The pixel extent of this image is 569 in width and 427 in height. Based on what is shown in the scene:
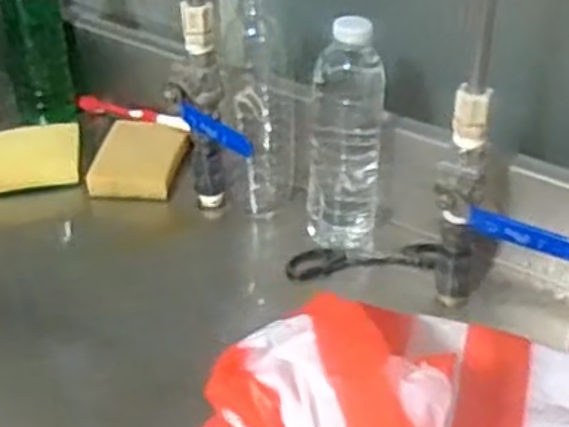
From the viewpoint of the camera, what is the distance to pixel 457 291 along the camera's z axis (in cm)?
73.8

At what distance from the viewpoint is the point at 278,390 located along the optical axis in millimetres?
325

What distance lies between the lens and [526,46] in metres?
0.790

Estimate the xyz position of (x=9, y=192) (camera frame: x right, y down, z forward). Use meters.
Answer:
(-0.256, -0.021, 0.873)

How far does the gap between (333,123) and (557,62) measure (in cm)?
21.4

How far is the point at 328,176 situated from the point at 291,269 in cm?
8.7

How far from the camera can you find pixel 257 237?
2.927ft

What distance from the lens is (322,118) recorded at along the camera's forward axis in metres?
0.742

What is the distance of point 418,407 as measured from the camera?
320mm

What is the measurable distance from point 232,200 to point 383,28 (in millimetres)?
219

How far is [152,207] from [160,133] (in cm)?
7.4

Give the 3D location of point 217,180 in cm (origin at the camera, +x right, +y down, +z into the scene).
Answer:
(-6.0, -3.1, 84.8)

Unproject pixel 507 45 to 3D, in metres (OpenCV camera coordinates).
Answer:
(0.201, -0.152, 0.797)

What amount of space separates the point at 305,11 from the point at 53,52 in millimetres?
265

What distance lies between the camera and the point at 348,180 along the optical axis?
2.556 feet

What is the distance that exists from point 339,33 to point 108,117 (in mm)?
350

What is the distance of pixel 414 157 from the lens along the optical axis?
2.598 feet

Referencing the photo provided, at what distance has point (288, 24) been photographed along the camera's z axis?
0.888 meters
